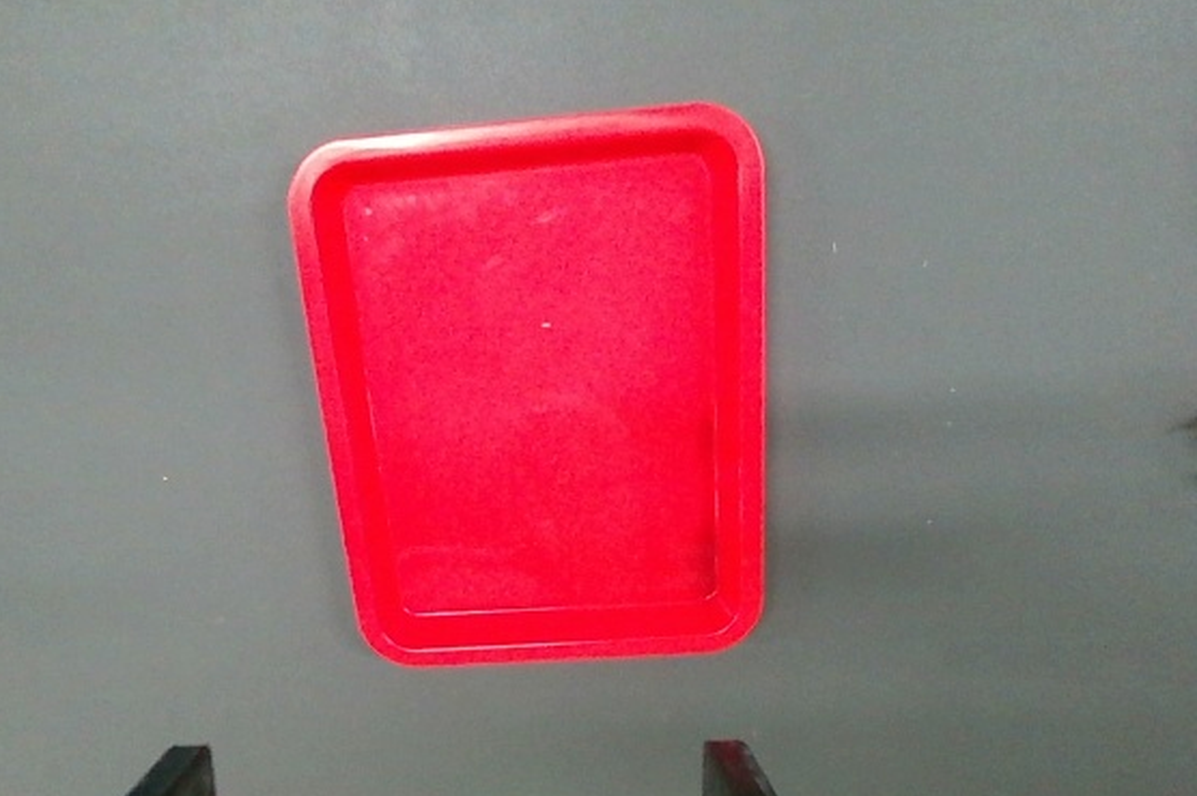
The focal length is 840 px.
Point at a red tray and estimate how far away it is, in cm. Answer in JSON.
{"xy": [541, 386], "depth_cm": 52.1}
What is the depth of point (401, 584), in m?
0.572
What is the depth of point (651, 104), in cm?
46.5
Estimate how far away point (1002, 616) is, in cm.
55.2
